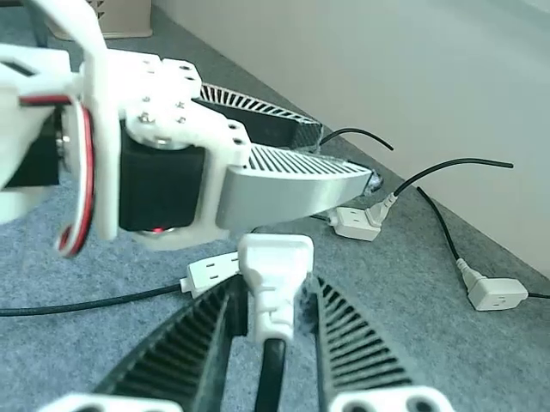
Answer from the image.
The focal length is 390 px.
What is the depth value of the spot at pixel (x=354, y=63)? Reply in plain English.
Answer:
Around 50.7 centimeters.
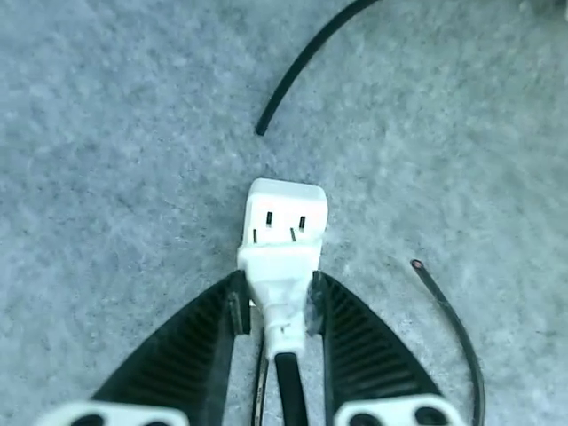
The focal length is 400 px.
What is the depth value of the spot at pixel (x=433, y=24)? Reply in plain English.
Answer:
Around 14.8 centimeters.
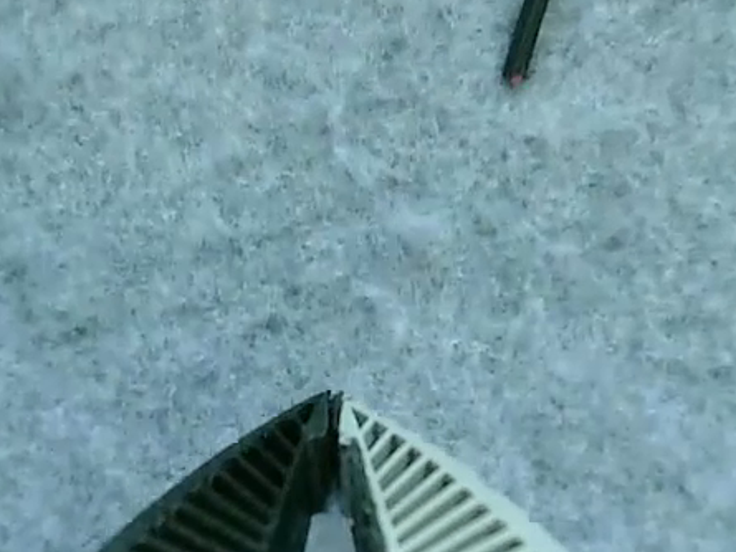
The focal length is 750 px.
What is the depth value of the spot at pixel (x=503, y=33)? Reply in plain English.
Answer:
Around 14.5 centimeters.
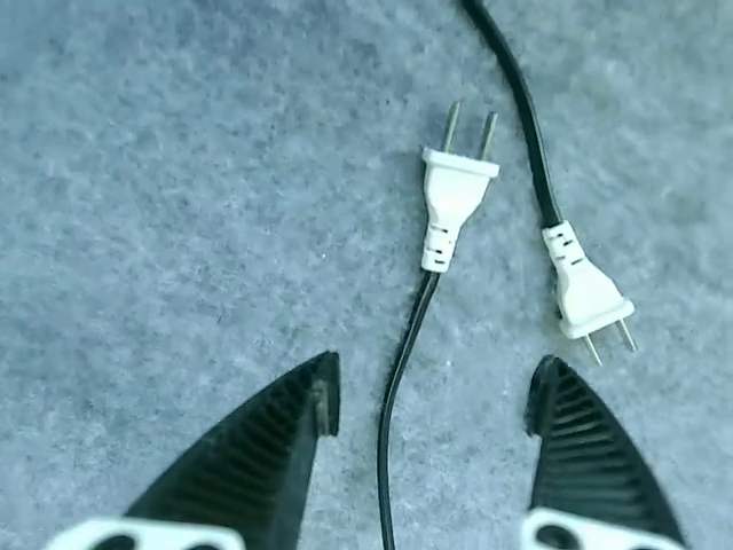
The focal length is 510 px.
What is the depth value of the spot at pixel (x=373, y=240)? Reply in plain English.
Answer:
Around 17.6 centimeters.
